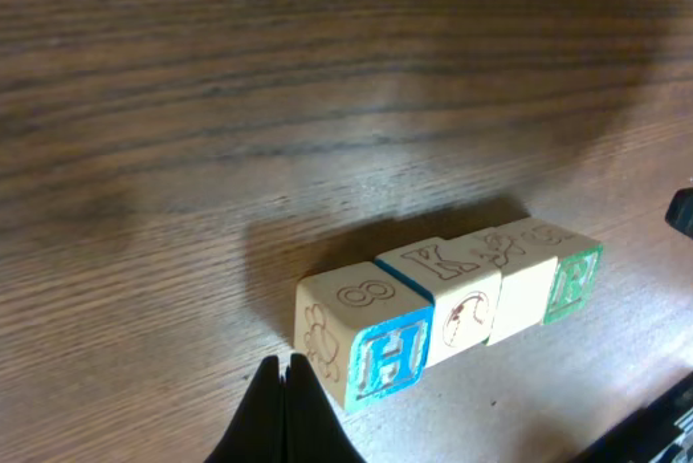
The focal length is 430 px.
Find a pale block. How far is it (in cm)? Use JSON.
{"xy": [547, 239], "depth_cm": 17.0}
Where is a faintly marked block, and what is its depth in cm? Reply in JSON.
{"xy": [362, 325], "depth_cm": 11.9}
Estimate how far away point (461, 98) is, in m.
0.146
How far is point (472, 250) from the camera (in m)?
0.157
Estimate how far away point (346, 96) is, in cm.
12.3
